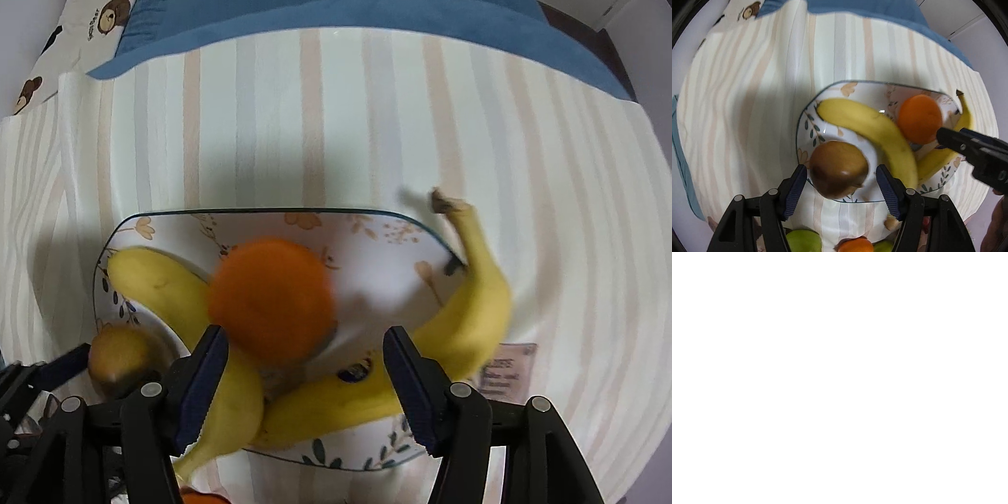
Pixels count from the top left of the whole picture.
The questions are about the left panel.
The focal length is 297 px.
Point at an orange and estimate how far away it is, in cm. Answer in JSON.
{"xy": [273, 307], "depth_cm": 12.5}
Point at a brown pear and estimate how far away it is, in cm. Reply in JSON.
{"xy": [120, 355], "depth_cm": 14.8}
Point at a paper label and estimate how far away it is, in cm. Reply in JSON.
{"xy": [507, 370], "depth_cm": 12.5}
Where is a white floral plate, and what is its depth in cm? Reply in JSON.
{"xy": [374, 231], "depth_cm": 13.9}
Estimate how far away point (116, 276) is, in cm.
17.1
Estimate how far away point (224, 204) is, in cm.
17.0
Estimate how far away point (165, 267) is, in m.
0.17
